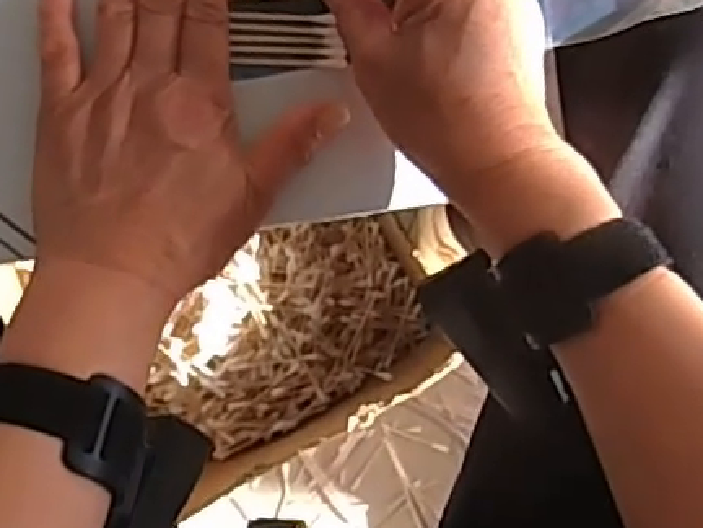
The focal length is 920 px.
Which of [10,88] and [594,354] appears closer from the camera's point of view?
[594,354]

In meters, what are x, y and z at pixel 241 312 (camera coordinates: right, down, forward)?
(-0.091, 0.039, 0.762)

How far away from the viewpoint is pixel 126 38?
0.372 m

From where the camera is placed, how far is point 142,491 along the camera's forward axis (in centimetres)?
35.3

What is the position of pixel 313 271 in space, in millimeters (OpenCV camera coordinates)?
(-33, 6, 780)

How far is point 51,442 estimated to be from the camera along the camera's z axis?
30.7 centimetres

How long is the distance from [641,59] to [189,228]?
0.203 meters

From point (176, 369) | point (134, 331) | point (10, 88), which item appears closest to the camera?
point (134, 331)

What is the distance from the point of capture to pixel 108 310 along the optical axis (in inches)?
13.41

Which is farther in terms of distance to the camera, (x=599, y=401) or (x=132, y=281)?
(x=132, y=281)

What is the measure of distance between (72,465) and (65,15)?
0.185m

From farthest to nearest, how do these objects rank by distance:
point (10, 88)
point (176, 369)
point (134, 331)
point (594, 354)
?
point (176, 369) → point (10, 88) → point (134, 331) → point (594, 354)

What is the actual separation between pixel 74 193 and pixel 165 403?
44.2 cm

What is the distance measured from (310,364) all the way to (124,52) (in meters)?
0.437

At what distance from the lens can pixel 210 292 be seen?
29.98 inches

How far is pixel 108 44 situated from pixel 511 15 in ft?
0.537

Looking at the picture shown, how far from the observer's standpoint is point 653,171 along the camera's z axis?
37.4 centimetres

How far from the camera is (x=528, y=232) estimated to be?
1.055ft

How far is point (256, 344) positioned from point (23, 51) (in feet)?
1.378

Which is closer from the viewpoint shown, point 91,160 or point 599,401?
point 599,401

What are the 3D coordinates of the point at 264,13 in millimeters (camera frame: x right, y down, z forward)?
(-38, -109, 393)

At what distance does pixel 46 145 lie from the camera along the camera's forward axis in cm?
37.0

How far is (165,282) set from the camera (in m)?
0.356
